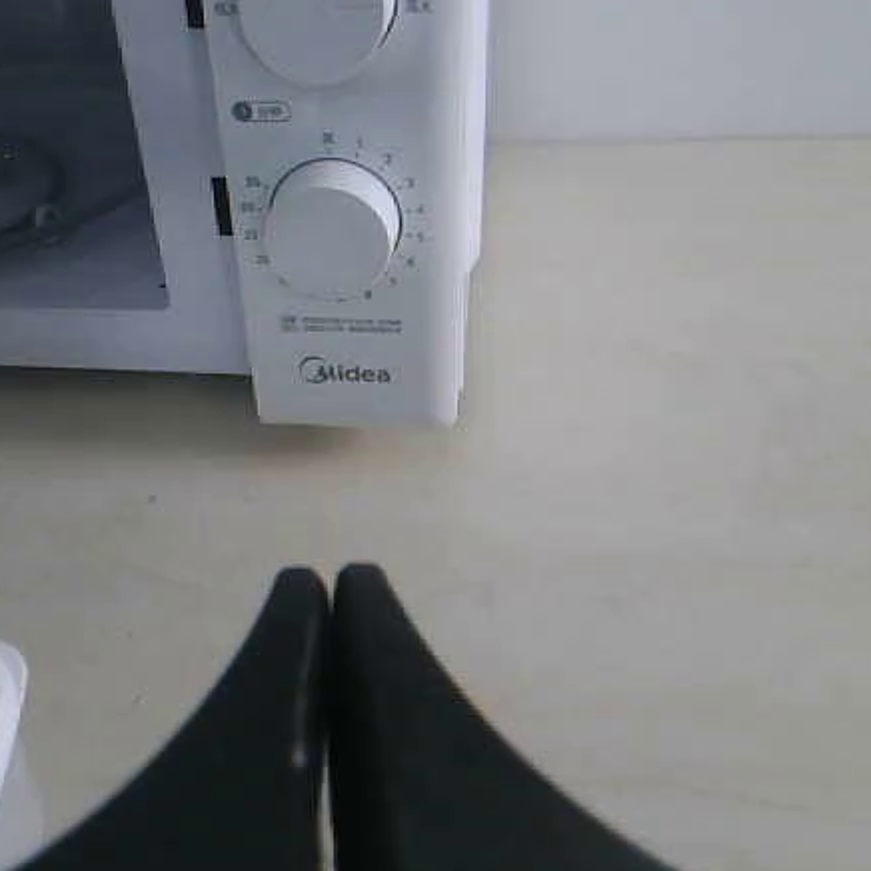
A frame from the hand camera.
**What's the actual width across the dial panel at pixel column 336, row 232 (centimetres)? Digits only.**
4.4

